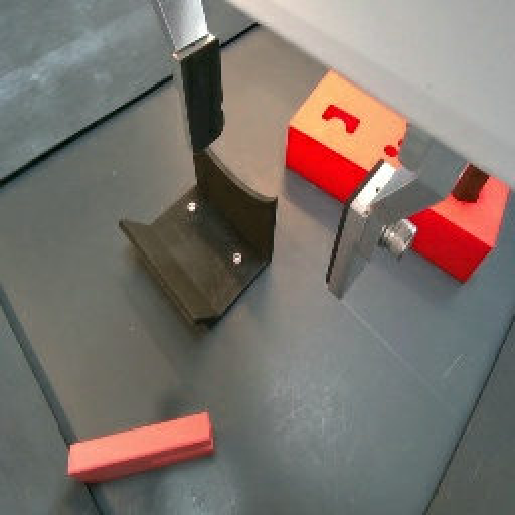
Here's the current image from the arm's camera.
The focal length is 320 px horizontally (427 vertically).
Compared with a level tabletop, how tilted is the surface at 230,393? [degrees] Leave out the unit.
0
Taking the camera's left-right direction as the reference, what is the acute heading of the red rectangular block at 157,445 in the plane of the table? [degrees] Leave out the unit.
11
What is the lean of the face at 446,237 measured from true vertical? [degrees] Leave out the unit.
1
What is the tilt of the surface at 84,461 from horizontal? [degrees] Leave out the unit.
2
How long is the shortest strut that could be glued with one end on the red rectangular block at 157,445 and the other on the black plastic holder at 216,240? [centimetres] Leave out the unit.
6.0
